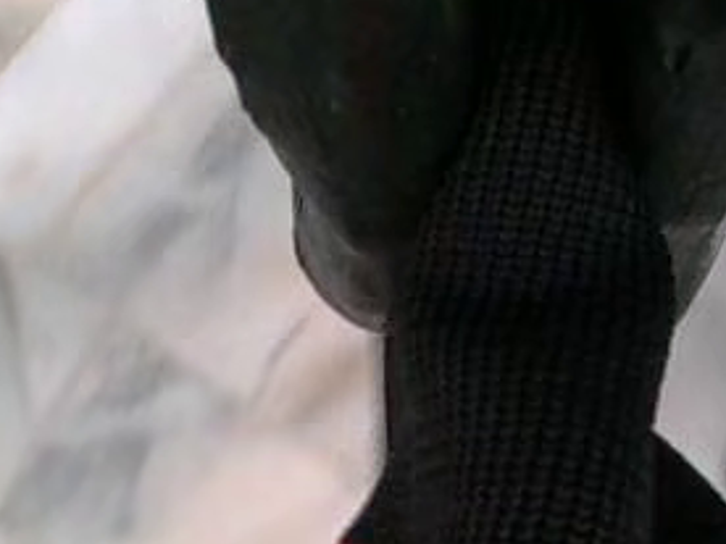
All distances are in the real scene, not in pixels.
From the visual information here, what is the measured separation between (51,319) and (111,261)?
7.0 cm

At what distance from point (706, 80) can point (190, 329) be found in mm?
856

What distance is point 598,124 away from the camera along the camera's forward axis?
0.210ft

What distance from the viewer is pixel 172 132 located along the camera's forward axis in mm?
907

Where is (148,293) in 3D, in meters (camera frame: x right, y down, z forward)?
(-0.174, 0.019, 0.887)

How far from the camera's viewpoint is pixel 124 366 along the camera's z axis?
0.904m

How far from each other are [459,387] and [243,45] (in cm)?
2.4

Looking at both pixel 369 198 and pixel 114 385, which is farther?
pixel 114 385

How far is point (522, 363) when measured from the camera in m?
0.060

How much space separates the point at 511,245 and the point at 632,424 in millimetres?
13

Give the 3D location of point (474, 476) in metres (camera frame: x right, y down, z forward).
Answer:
(0.006, 0.012, 0.059)

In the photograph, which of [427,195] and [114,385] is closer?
[427,195]

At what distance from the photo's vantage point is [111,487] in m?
0.883

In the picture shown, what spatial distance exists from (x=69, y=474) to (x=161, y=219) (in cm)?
22.4

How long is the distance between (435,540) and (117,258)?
853mm

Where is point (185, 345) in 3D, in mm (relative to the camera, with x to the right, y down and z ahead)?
(-146, 63, 898)

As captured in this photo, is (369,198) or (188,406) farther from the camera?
(188,406)

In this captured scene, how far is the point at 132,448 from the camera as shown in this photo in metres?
0.891

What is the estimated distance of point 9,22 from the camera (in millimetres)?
879

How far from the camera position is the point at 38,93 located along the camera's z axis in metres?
0.895

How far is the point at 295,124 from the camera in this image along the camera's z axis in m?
0.069
